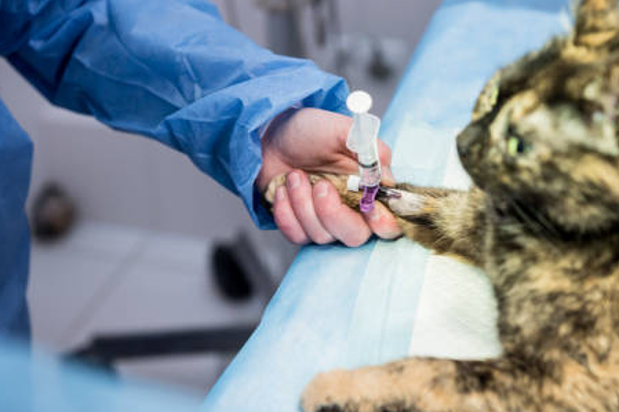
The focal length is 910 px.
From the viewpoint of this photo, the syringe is 51.2 cm away.
